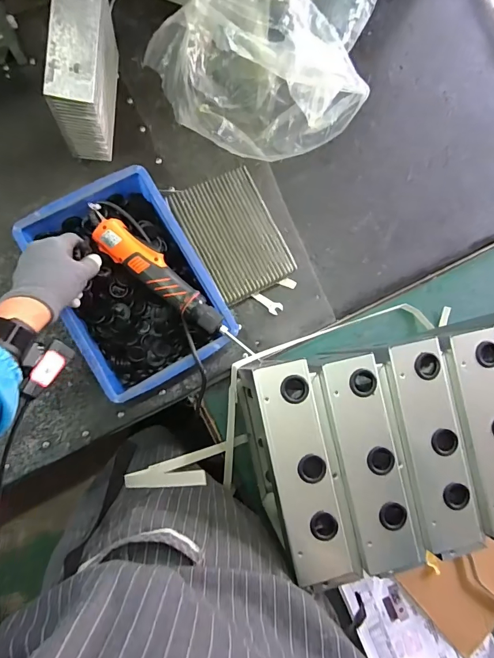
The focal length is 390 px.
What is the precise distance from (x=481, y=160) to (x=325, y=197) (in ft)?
1.08

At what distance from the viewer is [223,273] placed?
0.62m

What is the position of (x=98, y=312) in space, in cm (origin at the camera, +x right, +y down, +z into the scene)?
(-22.1, -2.5, 57.9)

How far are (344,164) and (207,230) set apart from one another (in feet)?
0.96

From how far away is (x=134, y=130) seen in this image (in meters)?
0.66

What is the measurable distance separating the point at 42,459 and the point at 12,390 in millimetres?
264

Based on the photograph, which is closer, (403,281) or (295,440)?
(295,440)

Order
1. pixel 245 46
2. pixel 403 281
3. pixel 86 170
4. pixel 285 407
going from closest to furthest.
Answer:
pixel 285 407 → pixel 245 46 → pixel 86 170 → pixel 403 281

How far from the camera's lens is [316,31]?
575 millimetres

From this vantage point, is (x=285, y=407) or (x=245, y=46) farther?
(x=245, y=46)

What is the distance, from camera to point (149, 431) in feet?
2.35

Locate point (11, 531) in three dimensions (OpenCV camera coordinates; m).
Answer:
(-0.702, 0.607, 1.145)

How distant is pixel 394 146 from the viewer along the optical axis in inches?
28.73

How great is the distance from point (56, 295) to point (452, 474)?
0.49 m

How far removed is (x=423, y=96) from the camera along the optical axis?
74.1cm

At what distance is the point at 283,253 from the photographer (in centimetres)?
62.9

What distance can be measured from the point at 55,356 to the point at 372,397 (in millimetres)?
350

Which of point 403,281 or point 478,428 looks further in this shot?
point 403,281

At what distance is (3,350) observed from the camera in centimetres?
38.0

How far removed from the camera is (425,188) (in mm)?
734

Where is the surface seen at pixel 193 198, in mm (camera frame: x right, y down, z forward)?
(-82, -203, 609)

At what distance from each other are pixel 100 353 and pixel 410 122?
26.94 inches

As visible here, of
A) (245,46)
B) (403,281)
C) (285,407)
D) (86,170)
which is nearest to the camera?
(285,407)
